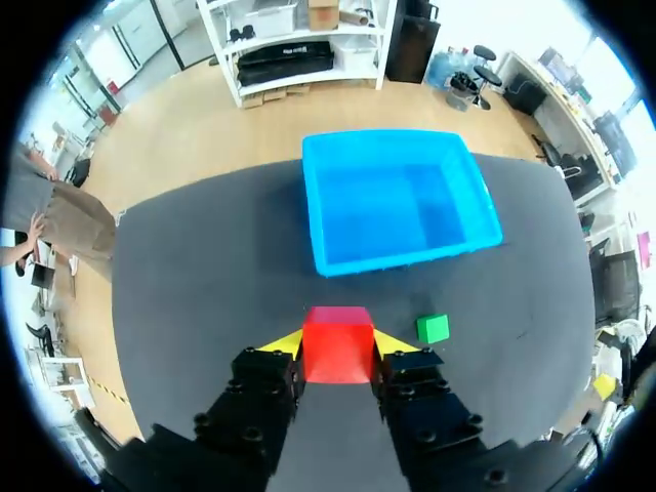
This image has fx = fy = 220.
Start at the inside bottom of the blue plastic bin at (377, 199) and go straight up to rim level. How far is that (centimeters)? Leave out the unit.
7.1
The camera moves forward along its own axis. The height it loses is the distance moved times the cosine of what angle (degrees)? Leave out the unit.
17
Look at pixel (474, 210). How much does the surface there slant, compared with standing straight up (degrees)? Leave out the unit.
1
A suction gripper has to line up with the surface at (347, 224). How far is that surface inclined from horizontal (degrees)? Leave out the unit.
3
